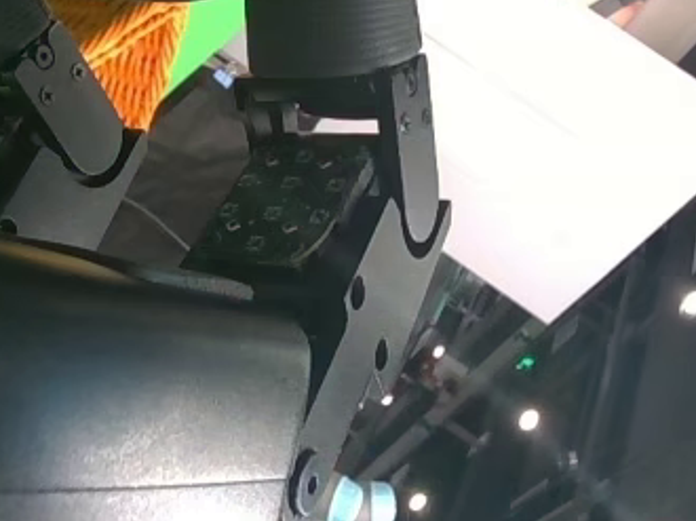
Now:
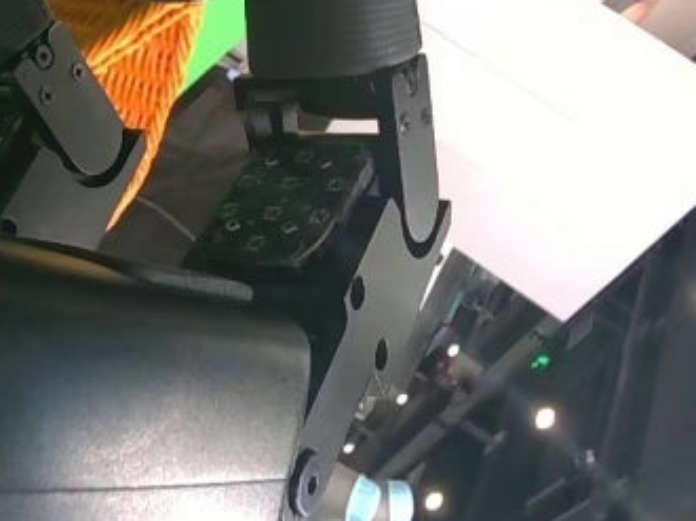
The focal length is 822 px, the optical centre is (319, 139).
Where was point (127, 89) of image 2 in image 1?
[111, 92]
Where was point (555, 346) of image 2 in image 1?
[540, 349]
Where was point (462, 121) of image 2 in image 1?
[449, 123]
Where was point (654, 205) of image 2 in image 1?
[639, 209]
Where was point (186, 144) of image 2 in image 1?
[173, 145]
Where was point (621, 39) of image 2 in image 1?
[608, 42]
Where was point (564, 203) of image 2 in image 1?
[549, 206]
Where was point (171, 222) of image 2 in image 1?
[157, 223]
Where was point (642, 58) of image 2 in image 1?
[628, 62]
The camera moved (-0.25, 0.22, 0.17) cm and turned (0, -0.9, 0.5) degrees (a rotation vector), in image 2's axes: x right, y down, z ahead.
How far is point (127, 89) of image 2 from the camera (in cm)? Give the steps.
In image 1: (111, 92)
Lens distortion: small
Without the rotation = (111, 92) rotated by (0, 0.9, -0.5) degrees = (124, 94)
Shift in y = 94 - 89 = 5 px, too small to triangulate
Depth ~ 51.4 cm
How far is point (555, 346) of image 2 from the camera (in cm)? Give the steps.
In image 1: (540, 349)
Lens distortion: small
Without the rotation = (540, 349) rotated by (0, 0.9, -0.5) degrees = (556, 348)
Shift in y = 348 - 346 = 2 px, too small to triangulate
Depth ~ 536.6 cm
